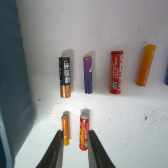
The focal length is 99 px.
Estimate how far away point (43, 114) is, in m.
0.147
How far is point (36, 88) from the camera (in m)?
0.138
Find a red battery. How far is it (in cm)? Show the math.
Pixel: (84, 132)
Opposite edges: (82, 150), (85, 114)
Apparent span = sqrt((85 - 82)^2 + (150 - 114)^2) = 36 px
Real span: about 5.2 cm
Distance from the camera = focal length * real span / apparent span = 99 * 5.2 / 36 = 14.3 cm
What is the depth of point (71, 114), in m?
0.142
